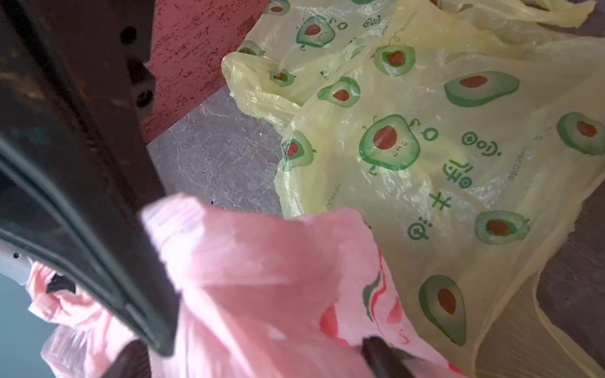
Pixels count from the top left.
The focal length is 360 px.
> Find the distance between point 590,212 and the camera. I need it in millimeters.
From where the picture was taken, point 590,212 is about 369 mm away.
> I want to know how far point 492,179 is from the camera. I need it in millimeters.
Point 492,179 lies at roughly 378 mm from the camera.
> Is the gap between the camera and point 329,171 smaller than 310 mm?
no
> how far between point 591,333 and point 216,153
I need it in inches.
Measured point to point, point 591,333 and point 216,153 are 18.5 in apart.
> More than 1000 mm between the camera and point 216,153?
no
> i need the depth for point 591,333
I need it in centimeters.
The distance from the camera to point 591,333 is 33.4 cm.
